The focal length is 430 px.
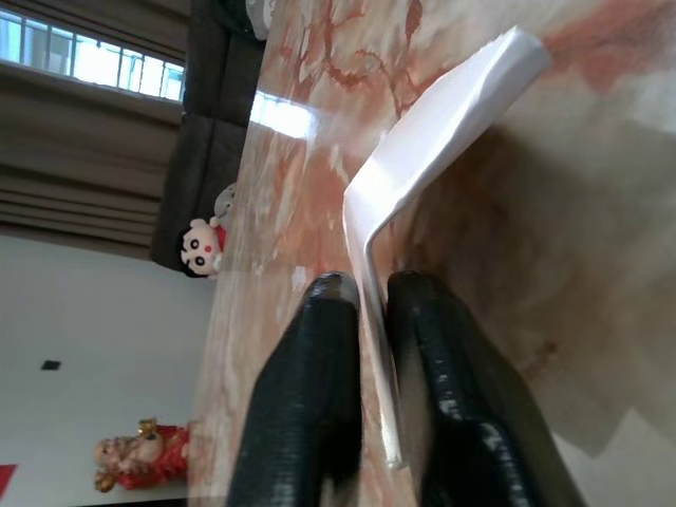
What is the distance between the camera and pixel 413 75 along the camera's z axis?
0.197 m

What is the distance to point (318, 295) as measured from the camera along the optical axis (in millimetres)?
83

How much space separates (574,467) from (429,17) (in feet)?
0.600

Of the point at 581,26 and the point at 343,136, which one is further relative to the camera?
the point at 343,136

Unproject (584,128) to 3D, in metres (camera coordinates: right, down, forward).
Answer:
(0.061, -0.031, 0.107)

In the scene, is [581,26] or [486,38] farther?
[486,38]

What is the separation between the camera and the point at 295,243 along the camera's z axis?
0.333 meters

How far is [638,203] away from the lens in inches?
3.60

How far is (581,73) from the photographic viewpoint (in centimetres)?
11.0

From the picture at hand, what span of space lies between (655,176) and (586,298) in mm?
30

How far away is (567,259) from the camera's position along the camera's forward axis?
105 millimetres

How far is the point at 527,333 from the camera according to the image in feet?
0.370

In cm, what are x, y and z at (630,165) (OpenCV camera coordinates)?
(6.4, -1.9, 9.4)

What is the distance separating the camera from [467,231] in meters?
0.142

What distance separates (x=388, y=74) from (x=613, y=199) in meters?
0.155

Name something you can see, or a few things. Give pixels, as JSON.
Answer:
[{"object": "sheet", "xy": [443, 105]}]

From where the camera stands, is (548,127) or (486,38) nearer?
(548,127)

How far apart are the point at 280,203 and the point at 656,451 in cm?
35.4
